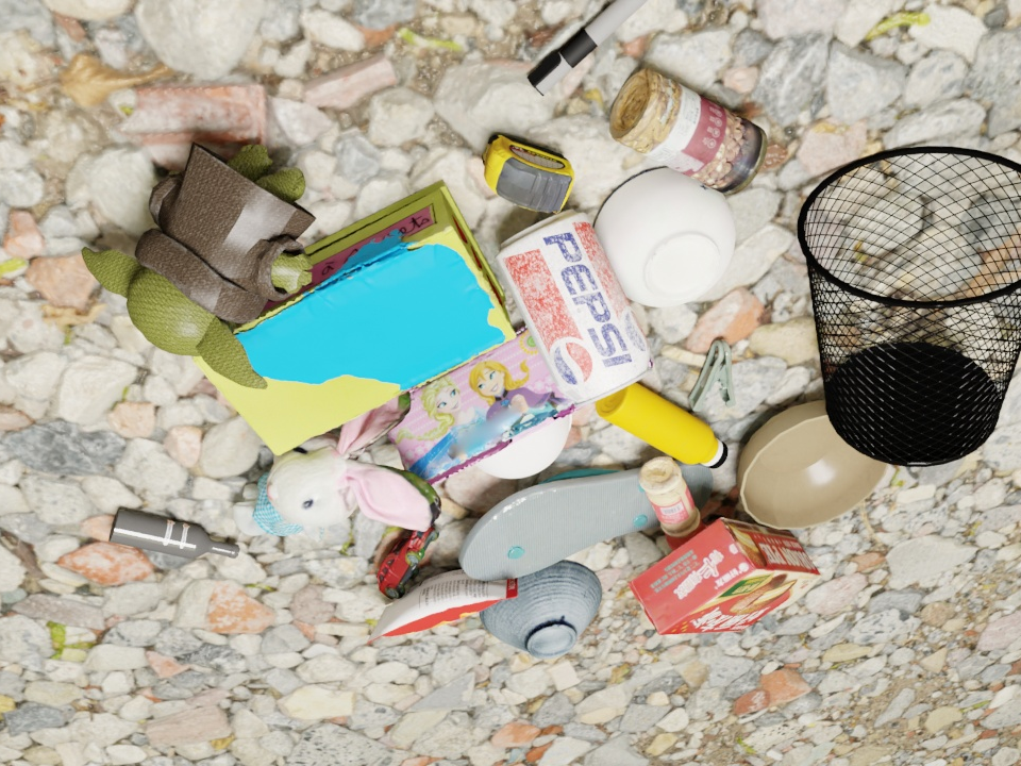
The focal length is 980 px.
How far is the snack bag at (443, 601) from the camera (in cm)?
95.2
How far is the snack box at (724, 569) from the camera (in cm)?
97.5
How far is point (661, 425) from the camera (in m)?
0.883
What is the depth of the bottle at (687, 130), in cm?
71.5
